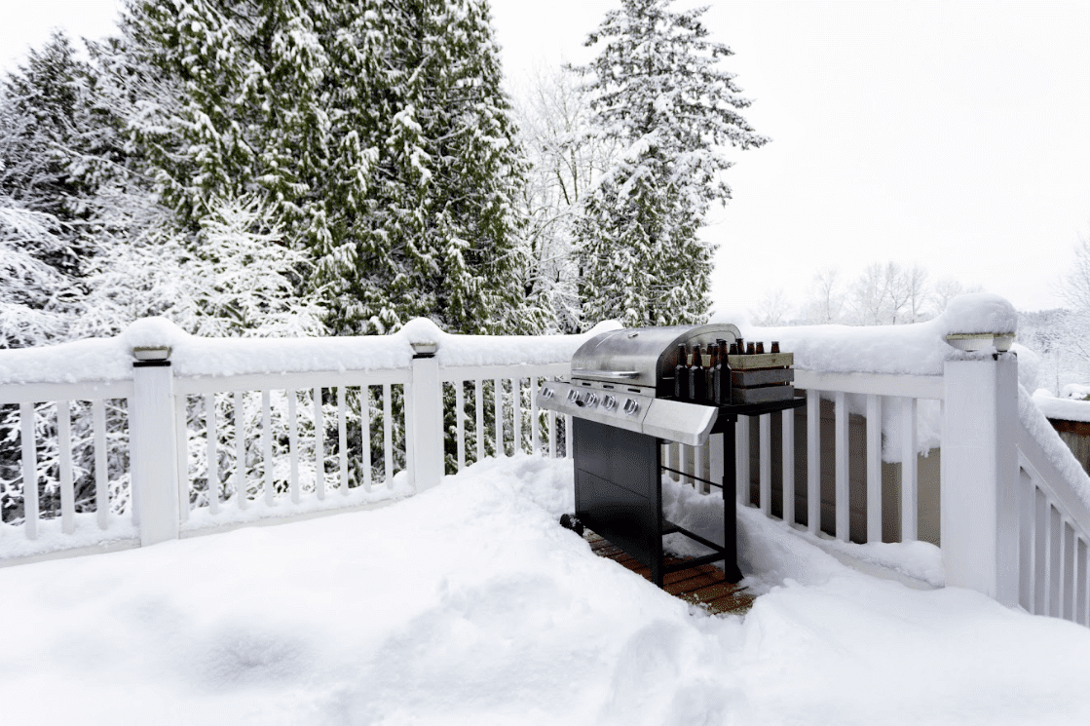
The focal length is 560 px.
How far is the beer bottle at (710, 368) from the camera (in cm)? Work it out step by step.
Opposite edges: (711, 343), (712, 401)
Physical span ≈ 23.8 cm
Apparent span = sqrt((712 - 711)^2 + (401 - 343)^2) = 58 px
Distance from the camera = focal length * physical span / apparent span = 560 * 23.8 / 58 = 229.8 cm
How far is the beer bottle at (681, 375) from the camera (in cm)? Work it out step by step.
Opposite edges: (681, 343), (681, 400)
Physical span ≈ 23.9 cm
Apparent span = 400 - 343 = 57 px
Distance from the camera = focal length * physical span / apparent span = 560 * 23.9 / 57 = 234.8 cm
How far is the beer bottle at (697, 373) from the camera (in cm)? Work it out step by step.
Opposite edges: (696, 345), (697, 402)
Physical span ≈ 23.4 cm
Apparent span = sqrt((697 - 696)^2 + (402 - 345)^2) = 57 px
Distance from the camera = focal length * physical span / apparent span = 560 * 23.4 / 57 = 229.9 cm
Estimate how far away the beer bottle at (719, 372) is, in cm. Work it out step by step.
Opposite edges: (721, 339), (721, 404)
Physical span ≈ 26.2 cm
Apparent span = 404 - 339 = 65 px
Distance from the camera = focal length * physical span / apparent span = 560 * 26.2 / 65 = 225.7 cm
